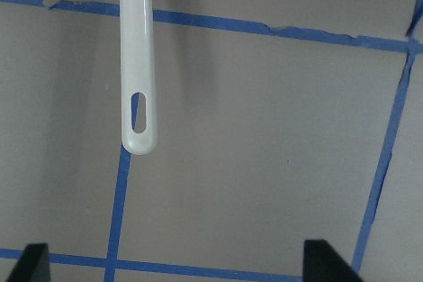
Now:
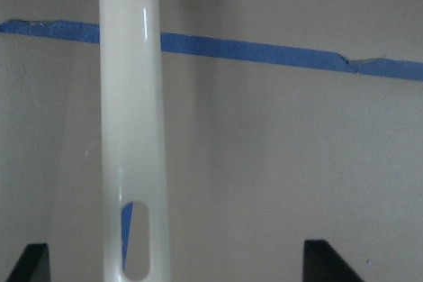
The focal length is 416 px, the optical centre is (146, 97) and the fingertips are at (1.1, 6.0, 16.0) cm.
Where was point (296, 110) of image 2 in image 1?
[238, 59]
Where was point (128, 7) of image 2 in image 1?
out of view
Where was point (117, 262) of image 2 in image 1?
[129, 125]
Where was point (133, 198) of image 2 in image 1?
[138, 90]
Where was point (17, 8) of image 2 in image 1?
out of view
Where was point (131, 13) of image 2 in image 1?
out of view
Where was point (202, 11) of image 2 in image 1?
out of view
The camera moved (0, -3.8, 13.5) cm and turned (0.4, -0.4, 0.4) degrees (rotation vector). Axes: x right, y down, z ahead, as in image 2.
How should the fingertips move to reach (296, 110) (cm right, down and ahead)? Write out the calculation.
Match in image 1: (238, 59)
Lens distortion: small
With the camera's turn undone = (238, 59) rotated by (-0.4, 0.4, -0.4) degrees = (241, 61)
Parallax in x = 241 - 296 = -55 px
Pixels from centre = 241 - 146 = 95 px
Depth = (focal length * move right - pixels from centre * move ahead) / parallax = (416 * 0 - 95 * 13.5) / (-55) = (0 - 1282.5) / (-55) = -1282.5 / (-55) = 23.3 cm
Right of the camera = (x - centre x) * depth / focal length = (296 - 146) * 23.3 / 416 = 8.4 cm
Down from the camera = (y - centre y) * depth / focal length = (110 - 97) * 23.3 / 416 = 0.7 cm
Offset = (right, down, depth) - fingertips = (8.4, 0.7, 23.3) - (1.1, 6.0, 16.0) = (7.3, -5.3, 7.3) cm
Is that point where the fingertips would close? no
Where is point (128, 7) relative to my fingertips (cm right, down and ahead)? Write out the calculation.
Match in image 1: out of view, so can't triangulate
Depth ≈ 15.3 cm
Right of the camera = (x - centre x) * depth / focal length = (128 - 146) * 15.3 / 416 = -0.7 cm
Down from the camera = (y - centre y) * depth / focal length = (7 - 97) * 15.3 / 416 = -3.3 cm
Offset = (right, down, depth) - fingertips = (-0.7, -3.3, 15.3) - (1.1, 6.0, 16.0) = (-1.8, -9.3, -0.7) cm
Is that point where the fingertips would close? no
